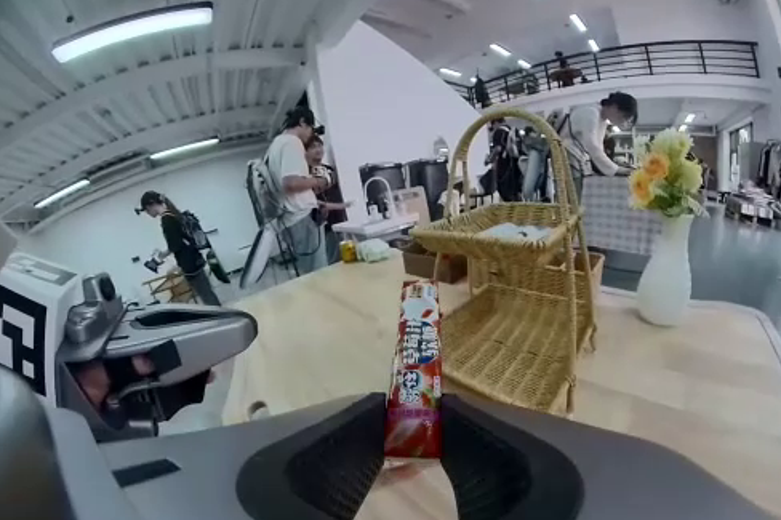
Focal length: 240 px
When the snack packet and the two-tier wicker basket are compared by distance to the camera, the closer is the snack packet.
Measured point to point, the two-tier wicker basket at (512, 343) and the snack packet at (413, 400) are thirty centimetres apart.
